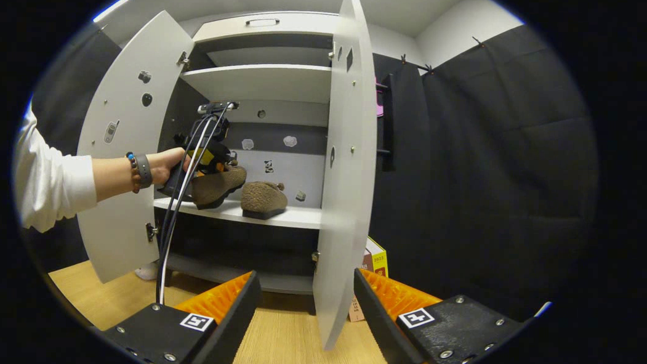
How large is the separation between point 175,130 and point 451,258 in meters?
1.245

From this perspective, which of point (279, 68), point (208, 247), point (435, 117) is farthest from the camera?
point (435, 117)

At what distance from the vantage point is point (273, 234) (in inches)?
26.74

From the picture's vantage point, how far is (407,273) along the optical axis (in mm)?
844

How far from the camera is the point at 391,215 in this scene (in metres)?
0.868

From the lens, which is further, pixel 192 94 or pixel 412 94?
pixel 412 94

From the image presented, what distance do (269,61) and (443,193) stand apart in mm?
1013

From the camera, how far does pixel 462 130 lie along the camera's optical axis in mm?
744

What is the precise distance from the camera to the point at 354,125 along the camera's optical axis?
23.3 centimetres

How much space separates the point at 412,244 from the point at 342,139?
0.809 metres

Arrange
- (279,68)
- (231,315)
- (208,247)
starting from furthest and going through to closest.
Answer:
(208,247) → (279,68) → (231,315)

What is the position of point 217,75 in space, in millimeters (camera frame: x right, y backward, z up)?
(-320, -456, 378)

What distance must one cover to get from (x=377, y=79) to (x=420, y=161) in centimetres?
56.1

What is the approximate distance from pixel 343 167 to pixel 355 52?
0.203 meters

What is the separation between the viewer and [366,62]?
20.2 centimetres

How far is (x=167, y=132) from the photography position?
44.5 centimetres

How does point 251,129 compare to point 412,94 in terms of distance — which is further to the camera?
point 412,94

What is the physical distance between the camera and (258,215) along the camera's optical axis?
1.442 ft

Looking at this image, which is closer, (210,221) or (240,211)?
(240,211)

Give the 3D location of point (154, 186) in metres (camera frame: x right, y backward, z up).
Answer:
(-0.496, -0.419, -0.017)

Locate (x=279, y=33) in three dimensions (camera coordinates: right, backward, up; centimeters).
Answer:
(-12.0, -43.6, 53.2)

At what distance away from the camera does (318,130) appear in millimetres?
752

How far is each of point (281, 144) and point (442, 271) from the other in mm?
979
